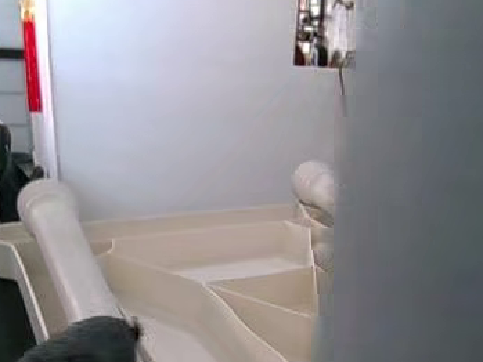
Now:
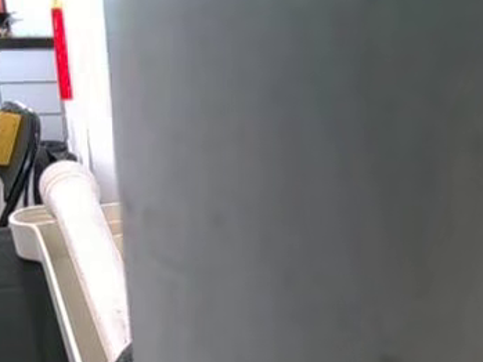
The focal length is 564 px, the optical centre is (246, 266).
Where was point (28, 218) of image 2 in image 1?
[3, 236]
